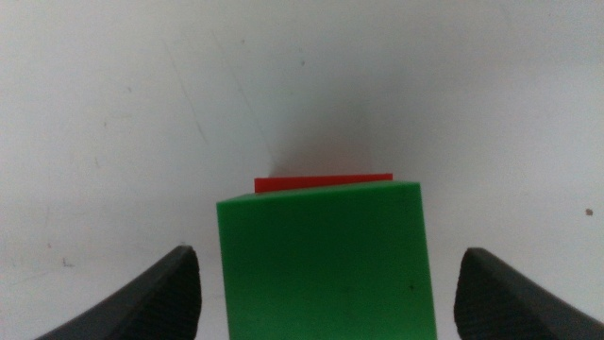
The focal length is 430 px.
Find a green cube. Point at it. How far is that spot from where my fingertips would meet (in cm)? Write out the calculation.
Where the fingertips would meet: at (326, 282), depth ≈ 11.9 cm
Green cube: at (326, 260), depth ≈ 11.1 cm
Forward = object depth - fingertip depth = 11.1 - 11.9 = -0.8 cm
Right of the fingertips ≈ 0.0 cm
Down from the fingertips ≈ -0.8 cm
Straight-line distance = √(forward² + right² + down²) = √((-0.8)² + 0.0² + (-0.8)²) = 1.1 cm
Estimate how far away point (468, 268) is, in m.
0.11
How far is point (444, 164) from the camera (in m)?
0.20
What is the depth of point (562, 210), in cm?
20.1
